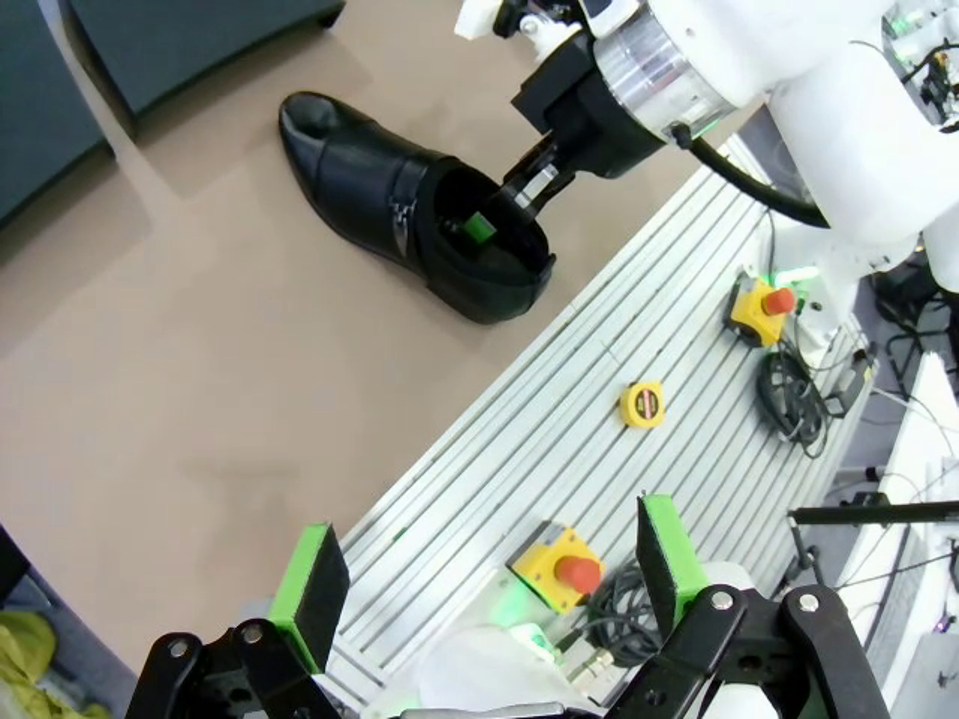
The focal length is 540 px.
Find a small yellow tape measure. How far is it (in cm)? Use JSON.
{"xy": [640, 403], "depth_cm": 66.8}
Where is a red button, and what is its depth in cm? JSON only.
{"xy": [577, 572], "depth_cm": 52.2}
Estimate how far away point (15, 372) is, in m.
0.320
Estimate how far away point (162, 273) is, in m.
0.380
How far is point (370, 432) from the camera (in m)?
0.427
